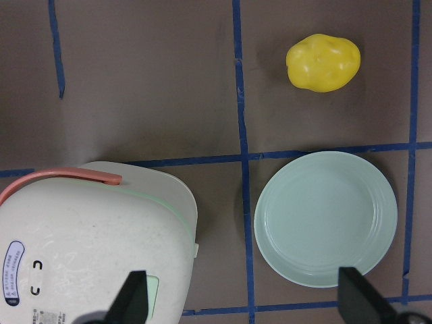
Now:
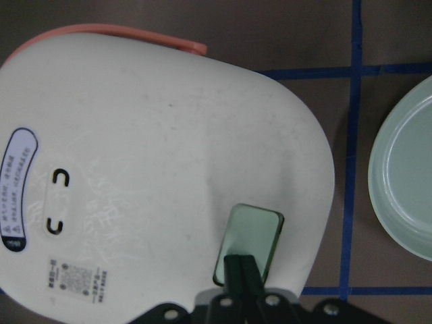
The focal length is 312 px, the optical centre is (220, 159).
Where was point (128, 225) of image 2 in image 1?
[75, 288]
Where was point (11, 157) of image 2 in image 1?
[9, 256]
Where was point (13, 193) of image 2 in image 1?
[11, 274]
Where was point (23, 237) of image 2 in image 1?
[18, 297]
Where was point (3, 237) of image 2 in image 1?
[5, 298]
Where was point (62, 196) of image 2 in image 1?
[38, 274]
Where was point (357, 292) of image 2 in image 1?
[262, 309]
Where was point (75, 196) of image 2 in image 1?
[46, 274]
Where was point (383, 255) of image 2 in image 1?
[277, 281]
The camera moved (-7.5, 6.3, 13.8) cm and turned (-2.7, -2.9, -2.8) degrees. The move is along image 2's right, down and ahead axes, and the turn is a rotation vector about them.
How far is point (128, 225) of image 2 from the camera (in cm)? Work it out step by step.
In image 1: (75, 288)
Lens distortion: small
Without the rotation = (75, 288) rotated by (2.7, 2.9, 2.8) degrees = (91, 262)
Parallax in x = 91 − 128 = -37 px
Pixels from centre = 91 − 220 = -129 px
Depth = (focal length × move right − pixels from centre × move ahead) ÷ parallax = (312 × (-7.5) − (-129) × 13.8) ÷ (-37) = (-2340 − (-1780.2)) ÷ (-37) = -559.8 ÷ (-37) = 15.1 cm
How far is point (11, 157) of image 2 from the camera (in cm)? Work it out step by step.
In image 1: (9, 256)
Lens distortion: small
Without the rotation = (9, 256) rotated by (2.7, 2.9, 2.8) degrees = (30, 228)
Parallax in y = 228 − 157 = 71 px
Pixels from centre = 228 − 159 = 69 px
Depth = (focal length × move down − pixels from centre × move ahead) ÷ parallax = (312 × 6.3 − 69 × 13.8) ÷ 71 = (1965.6 − 952.2) ÷ 71 = 1013.4 ÷ 71 = 14.3 cm
